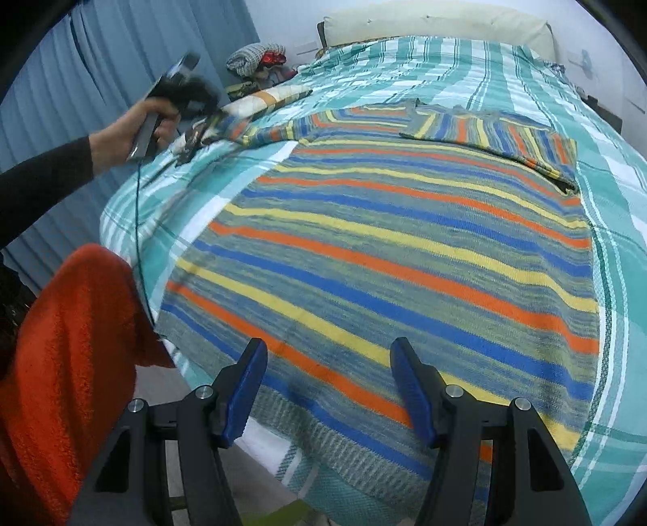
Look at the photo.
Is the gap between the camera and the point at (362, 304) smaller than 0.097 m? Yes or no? No
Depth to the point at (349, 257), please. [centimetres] Approx. 16.8 cm
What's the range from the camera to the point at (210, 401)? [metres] Approx. 0.067 m
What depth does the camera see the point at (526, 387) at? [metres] Approx. 0.086 m
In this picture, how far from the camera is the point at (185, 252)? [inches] Approx. 9.6 in
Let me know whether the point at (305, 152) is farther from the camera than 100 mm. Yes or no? Yes
